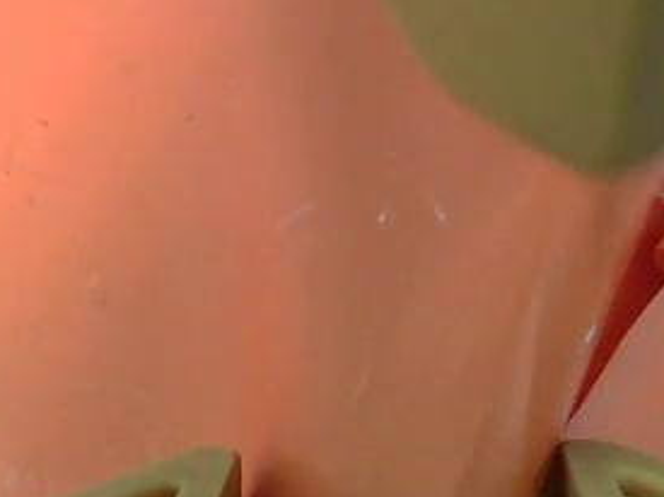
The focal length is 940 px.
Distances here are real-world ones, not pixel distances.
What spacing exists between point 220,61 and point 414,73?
0.092 ft

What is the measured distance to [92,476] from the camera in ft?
0.353

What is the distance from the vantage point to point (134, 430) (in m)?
0.107

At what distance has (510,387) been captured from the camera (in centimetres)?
8.4

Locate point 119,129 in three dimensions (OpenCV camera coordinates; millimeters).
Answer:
(-27, -15, 122)

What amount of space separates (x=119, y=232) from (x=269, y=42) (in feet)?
0.097

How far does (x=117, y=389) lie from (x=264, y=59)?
42mm

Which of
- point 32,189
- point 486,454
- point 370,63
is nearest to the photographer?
point 486,454

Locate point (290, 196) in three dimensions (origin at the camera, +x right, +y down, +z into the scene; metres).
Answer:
(-0.004, -0.006, 0.105)

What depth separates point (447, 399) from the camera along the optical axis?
0.284 ft

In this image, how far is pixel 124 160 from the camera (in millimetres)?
120

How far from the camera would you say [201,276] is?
0.357 feet

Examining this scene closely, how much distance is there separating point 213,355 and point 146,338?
0.010 m

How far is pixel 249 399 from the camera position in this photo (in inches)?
3.93

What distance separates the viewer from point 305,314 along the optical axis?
0.322 feet

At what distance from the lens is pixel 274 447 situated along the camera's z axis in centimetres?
9.5

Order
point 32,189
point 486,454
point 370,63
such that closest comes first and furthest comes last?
point 486,454 < point 370,63 < point 32,189

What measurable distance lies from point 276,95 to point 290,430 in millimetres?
39

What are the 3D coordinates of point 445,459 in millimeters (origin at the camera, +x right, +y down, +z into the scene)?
(10, 18, 85)

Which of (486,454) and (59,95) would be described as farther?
(59,95)

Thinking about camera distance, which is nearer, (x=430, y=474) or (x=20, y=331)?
(x=430, y=474)

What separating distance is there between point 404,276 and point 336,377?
0.012 metres
